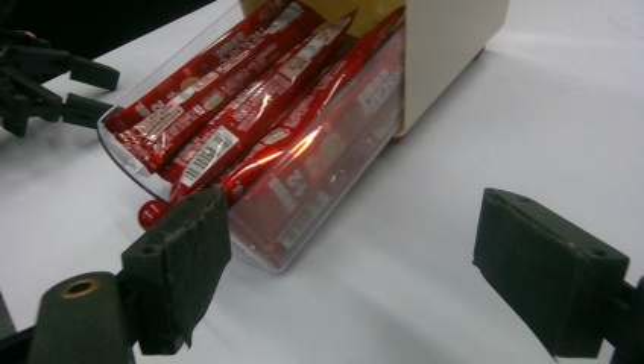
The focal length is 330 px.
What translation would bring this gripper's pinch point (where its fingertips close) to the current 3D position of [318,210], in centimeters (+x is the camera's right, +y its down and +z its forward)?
(-1.0, 0.7, 4.9)

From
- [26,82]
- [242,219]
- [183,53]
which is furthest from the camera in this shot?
[26,82]

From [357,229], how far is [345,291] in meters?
0.035

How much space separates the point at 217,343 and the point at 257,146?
0.298 ft

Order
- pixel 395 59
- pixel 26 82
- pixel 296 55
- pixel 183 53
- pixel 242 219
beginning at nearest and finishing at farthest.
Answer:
pixel 242 219
pixel 395 59
pixel 296 55
pixel 183 53
pixel 26 82

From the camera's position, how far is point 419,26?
0.157 meters

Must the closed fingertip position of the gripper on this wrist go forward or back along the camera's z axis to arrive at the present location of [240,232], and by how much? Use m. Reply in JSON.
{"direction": "forward", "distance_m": 0.021}

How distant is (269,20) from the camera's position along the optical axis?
0.217 m

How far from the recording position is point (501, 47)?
27.7 centimetres

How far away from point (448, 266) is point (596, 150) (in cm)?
11.7

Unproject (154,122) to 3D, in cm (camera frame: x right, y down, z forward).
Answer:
(-9.2, -3.3, 18.0)

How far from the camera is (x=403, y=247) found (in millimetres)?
165

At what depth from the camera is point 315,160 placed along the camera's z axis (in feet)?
0.468

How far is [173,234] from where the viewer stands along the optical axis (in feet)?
0.224

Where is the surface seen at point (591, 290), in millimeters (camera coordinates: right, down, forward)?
(51, 21, 62)

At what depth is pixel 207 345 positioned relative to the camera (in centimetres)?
14.8

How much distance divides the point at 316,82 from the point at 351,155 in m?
0.043

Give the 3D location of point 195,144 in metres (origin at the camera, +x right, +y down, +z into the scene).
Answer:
(-0.069, -0.020, 0.181)

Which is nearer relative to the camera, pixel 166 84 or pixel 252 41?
pixel 166 84

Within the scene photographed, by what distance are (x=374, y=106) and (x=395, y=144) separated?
0.062 m

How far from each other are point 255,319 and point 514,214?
0.120m

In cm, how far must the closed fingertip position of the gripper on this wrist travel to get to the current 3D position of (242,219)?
4.4

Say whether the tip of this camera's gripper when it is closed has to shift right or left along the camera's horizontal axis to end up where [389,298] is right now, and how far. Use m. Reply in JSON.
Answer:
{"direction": "right", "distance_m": 0.022}

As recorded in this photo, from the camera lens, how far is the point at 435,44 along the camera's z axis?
0.584 ft

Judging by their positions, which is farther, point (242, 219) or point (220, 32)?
point (220, 32)

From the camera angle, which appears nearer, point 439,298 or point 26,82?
point 439,298

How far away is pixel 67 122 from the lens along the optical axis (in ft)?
0.859
